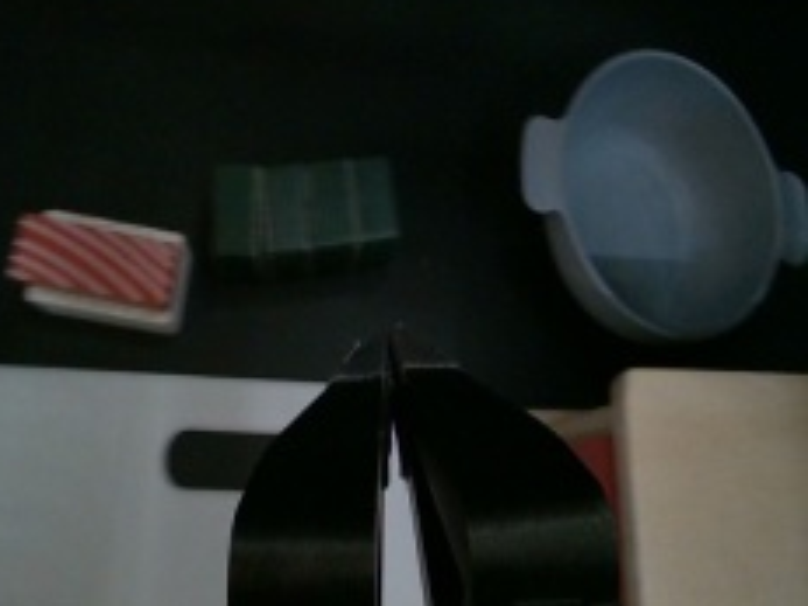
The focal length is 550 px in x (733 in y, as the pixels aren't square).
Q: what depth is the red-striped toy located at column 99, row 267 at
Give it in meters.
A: It's roughly 0.281 meters from the lens.
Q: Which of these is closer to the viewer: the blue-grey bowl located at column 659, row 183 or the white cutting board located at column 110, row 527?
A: the white cutting board
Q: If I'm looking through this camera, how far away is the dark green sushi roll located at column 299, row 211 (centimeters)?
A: Roughly 28.9 centimeters from the viewpoint.
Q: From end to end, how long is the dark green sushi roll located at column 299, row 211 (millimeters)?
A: I make the dark green sushi roll located at column 299, row 211 about 96 millimeters.
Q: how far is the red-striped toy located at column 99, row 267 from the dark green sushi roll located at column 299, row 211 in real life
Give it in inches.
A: It comes to 4.1 inches.
